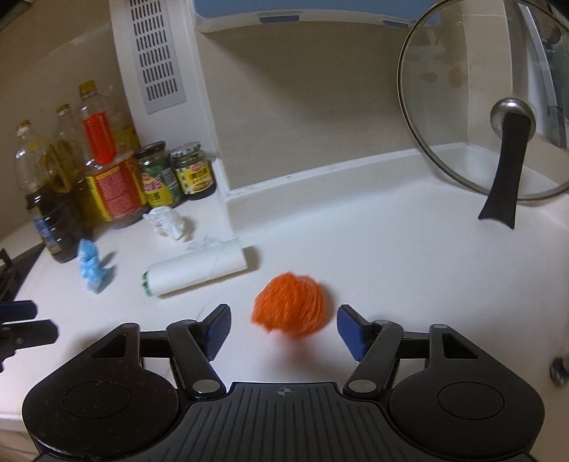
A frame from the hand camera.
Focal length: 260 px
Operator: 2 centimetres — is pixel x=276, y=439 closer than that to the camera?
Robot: No.
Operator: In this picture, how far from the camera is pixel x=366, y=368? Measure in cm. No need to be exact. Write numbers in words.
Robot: Six centimetres.
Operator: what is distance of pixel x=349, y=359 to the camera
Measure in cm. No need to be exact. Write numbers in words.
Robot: Nineteen centimetres.
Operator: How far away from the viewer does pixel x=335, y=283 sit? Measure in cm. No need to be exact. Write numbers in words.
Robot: Twenty-six centimetres.
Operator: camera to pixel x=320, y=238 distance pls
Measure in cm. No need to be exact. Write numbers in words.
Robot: Thirty-two centimetres.
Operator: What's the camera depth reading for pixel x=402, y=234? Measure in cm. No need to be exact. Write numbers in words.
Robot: Thirty centimetres.
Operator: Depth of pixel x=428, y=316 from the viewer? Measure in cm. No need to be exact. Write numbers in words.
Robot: Twenty centimetres.
